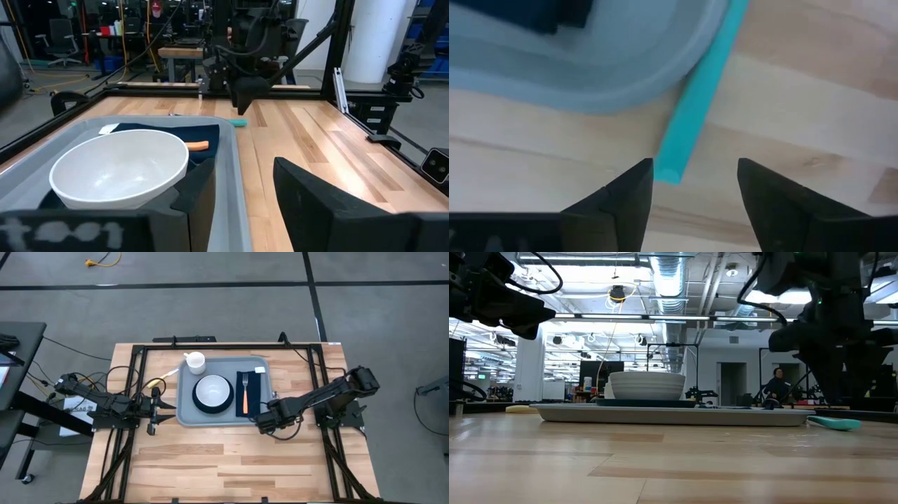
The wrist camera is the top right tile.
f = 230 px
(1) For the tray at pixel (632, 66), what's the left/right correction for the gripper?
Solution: 0.032 meters left, more or less.
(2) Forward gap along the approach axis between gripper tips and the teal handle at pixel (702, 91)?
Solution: The teal handle at pixel (702, 91) is 0.030 meters ahead.
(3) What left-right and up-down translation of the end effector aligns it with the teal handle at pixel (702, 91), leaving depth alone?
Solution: That's 0.005 meters right and 0.030 meters up.
